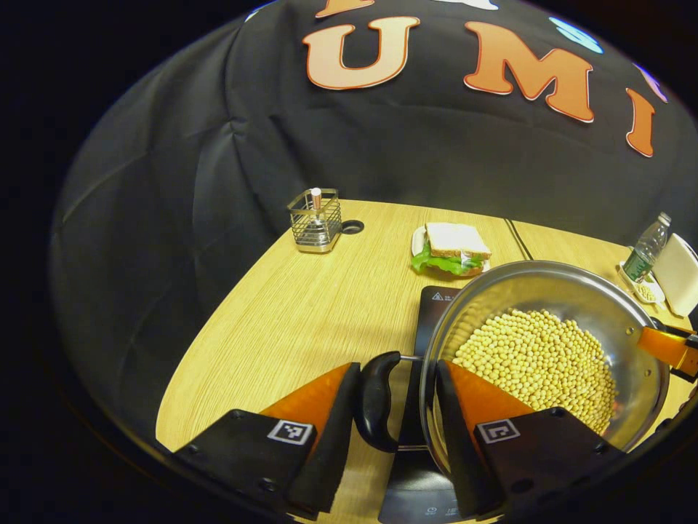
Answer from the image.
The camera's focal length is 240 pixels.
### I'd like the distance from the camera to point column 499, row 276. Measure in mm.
Point column 499, row 276 sits about 186 mm away.

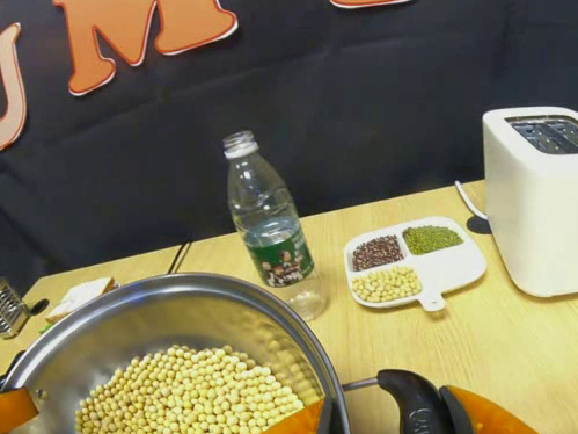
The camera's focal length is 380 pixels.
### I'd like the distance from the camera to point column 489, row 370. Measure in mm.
Point column 489, row 370 sits about 263 mm away.

